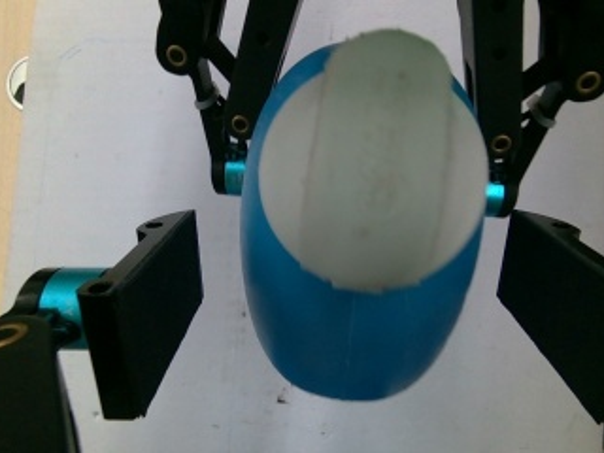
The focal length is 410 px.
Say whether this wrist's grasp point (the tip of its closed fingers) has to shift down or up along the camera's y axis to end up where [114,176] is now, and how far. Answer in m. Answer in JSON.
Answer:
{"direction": "up", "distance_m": 0.050}

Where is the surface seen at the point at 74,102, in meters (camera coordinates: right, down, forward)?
(-0.198, -0.108, 0.363)

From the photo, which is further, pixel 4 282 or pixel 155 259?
pixel 4 282

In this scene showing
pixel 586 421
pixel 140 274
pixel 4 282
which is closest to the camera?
pixel 140 274

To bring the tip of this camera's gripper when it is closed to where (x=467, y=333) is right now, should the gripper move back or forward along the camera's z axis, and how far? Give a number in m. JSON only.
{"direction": "forward", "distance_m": 0.214}

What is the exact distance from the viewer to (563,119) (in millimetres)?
332

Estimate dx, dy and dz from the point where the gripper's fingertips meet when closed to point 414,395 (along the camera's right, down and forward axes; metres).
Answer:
(0.077, 0.129, 0.213)

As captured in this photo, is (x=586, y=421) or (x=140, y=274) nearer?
(x=140, y=274)

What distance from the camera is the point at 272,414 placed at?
334 millimetres

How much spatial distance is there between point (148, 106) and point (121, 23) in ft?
0.262

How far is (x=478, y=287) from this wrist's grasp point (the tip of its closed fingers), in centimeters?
25.6

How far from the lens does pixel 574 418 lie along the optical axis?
0.317m

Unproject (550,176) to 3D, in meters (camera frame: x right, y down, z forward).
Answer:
(0.205, -0.041, 0.330)

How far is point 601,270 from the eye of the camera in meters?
0.070

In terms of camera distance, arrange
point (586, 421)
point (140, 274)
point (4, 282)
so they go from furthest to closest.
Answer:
point (4, 282) > point (586, 421) > point (140, 274)

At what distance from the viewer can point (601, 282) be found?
0.070 metres

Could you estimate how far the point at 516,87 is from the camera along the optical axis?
0.107 m

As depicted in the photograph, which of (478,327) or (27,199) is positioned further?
(27,199)

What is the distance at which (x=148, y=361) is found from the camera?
0.080 meters

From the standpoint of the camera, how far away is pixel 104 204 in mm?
355

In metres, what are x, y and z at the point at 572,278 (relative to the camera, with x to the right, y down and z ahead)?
(0.053, 0.010, 0.078)

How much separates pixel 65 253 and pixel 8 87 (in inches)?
6.78

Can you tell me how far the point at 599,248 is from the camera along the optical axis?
32.4cm

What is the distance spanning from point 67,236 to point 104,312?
332 mm

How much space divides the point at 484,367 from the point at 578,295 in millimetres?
283

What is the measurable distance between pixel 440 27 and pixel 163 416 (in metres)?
0.401

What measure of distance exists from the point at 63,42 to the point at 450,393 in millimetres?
447
